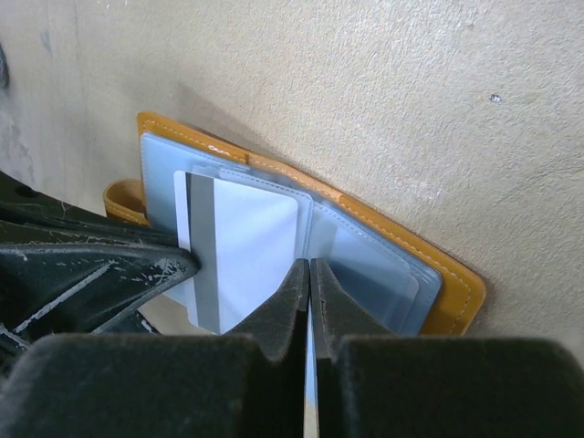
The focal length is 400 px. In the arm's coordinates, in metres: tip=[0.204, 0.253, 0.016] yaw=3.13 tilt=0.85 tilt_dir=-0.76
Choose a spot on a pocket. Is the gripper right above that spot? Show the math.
Pocket: at (361, 260)
Spot straight below the gripper: (328, 256)
Offset right in the image ≈ 0.021 m
Offset up in the image ≈ 0.007 m
Image right, in the arm's axes = (cos(yaw), sin(yaw)) = (cos(3.13), sin(3.13)) = (-1.000, 0.012)
Image up, in the arm's axes = (-sin(yaw), cos(yaw)) = (-0.012, -1.000)
Move = offset right · image right + offset up · image up = 0.021 · (-1.000, 0.012) + 0.007 · (-0.012, -1.000) = (-0.021, -0.007) m
New position = tip + move = (0.204, 0.253) + (-0.021, -0.007) = (0.183, 0.246) m
Length of the move = √((-0.021)² + (-0.007)²) = 0.022 m
Lined up (within 0.02 m)? 0.022 ≥ 0.02, so no
